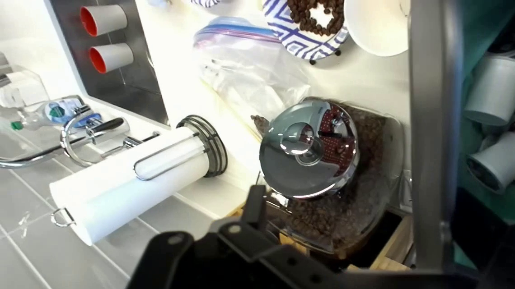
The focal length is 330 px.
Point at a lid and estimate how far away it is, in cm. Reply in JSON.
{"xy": [308, 152], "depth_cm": 39.3}
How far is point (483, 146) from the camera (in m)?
0.332
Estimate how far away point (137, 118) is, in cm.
105.7
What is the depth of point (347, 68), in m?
0.492
